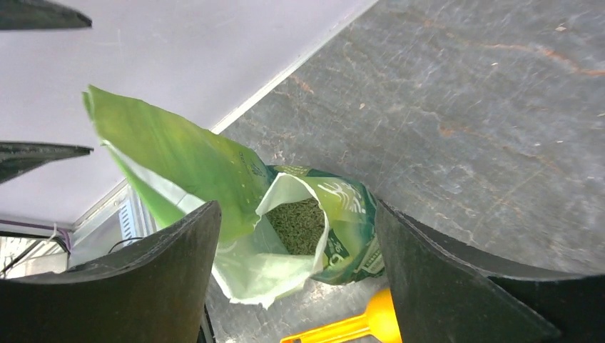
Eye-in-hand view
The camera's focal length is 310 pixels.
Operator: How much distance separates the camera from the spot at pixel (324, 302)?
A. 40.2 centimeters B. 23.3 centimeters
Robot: A. 40.2 centimeters
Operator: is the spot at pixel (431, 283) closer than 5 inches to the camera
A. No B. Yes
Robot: B. Yes
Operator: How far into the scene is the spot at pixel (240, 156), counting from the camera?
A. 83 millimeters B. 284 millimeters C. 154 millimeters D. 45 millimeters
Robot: B. 284 millimeters
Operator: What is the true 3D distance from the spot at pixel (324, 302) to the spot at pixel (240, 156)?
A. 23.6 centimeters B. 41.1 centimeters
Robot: A. 23.6 centimeters
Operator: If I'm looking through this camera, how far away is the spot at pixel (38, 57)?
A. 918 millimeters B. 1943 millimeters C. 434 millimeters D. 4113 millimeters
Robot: C. 434 millimeters
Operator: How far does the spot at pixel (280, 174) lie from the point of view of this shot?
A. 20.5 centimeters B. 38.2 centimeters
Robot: A. 20.5 centimeters
